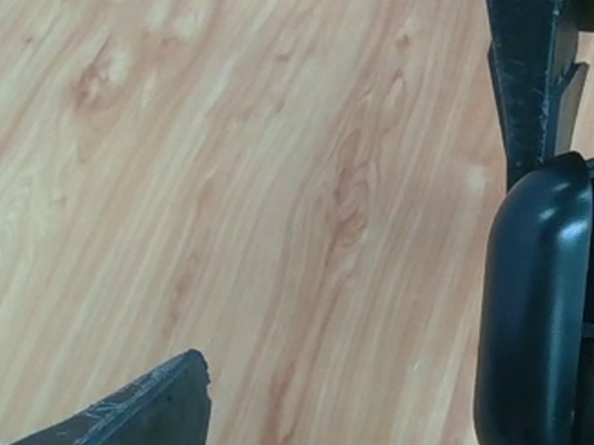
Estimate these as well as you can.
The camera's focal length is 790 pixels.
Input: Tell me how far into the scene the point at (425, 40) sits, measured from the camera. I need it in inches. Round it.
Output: Approximately 22 inches.
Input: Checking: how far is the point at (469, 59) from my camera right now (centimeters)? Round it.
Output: Approximately 54 centimeters.
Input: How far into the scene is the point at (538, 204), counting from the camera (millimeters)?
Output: Approximately 132 millimeters.
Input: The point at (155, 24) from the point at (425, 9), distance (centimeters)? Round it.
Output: Approximately 19 centimeters.
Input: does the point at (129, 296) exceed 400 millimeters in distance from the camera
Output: Yes.
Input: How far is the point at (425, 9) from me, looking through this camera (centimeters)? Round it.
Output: Approximately 56 centimeters.
